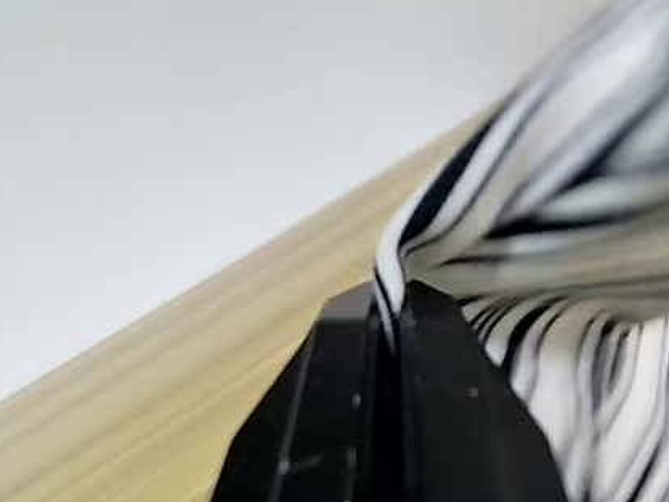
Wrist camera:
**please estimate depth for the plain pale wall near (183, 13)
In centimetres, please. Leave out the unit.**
60.0

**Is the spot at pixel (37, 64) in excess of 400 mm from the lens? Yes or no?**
Yes

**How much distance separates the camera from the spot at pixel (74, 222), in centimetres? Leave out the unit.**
62.0

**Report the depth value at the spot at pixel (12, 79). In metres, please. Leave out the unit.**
0.567

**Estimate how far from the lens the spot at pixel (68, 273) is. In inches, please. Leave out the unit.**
24.8

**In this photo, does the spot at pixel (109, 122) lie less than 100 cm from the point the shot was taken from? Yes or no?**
Yes

